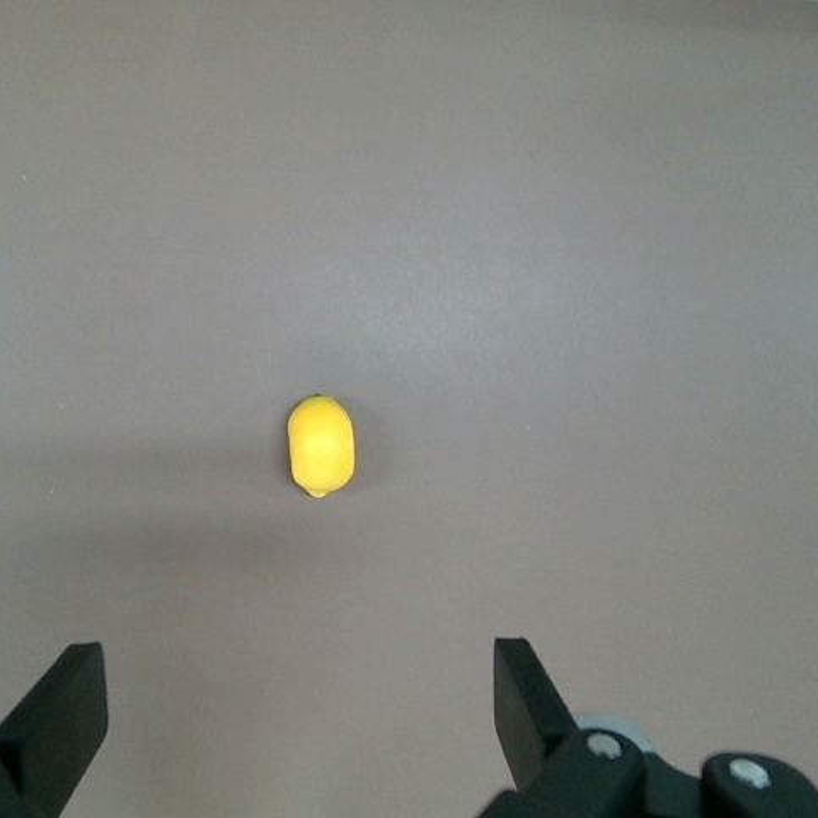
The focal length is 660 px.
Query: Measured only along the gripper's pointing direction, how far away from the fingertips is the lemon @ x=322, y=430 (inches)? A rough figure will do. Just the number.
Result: 16
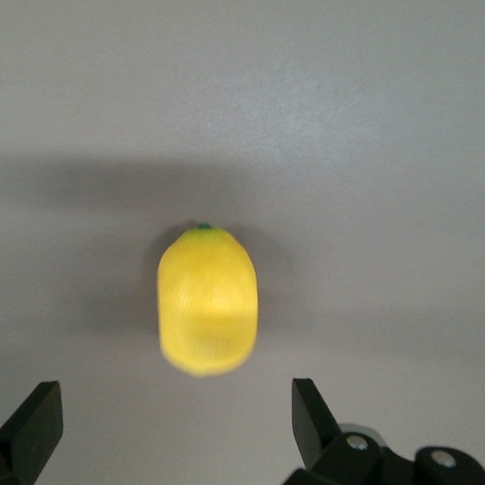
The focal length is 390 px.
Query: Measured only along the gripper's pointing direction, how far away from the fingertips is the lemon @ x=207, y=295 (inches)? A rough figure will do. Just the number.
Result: 2
